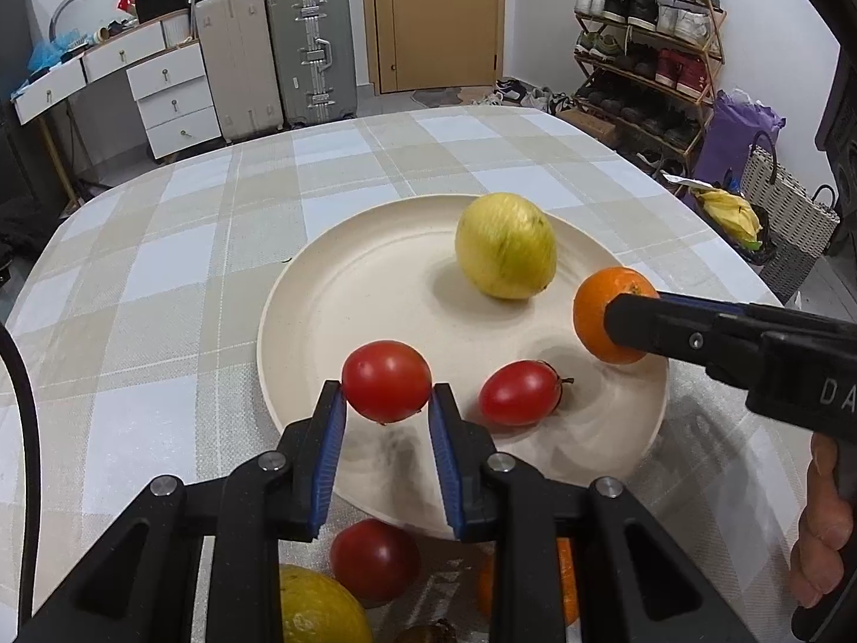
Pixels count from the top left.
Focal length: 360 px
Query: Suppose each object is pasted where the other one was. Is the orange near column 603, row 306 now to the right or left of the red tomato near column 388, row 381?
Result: left
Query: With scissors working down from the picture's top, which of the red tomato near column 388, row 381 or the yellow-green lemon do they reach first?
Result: the yellow-green lemon
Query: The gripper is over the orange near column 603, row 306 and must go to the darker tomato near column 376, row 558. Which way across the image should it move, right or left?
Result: left
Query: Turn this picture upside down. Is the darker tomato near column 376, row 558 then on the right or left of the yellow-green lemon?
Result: right
